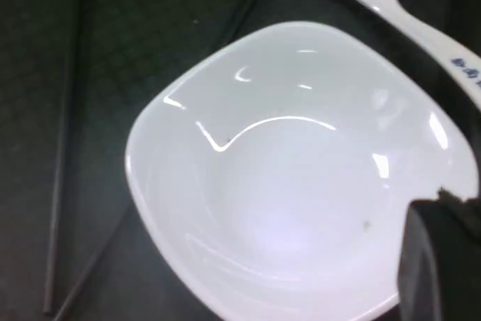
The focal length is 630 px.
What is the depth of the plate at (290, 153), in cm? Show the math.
Actual size: about 12.4 cm
Edges: (190, 289), (400, 71)
Apparent size = sqrt((400 - 190)^2 + (289 - 71)^2) = 303 px
Distance = focal length * actual size / apparent size = 630 * 12.4 / 303 = 25.8 cm
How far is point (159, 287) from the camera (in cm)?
26.2
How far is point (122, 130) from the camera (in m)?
0.30
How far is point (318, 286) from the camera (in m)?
0.24
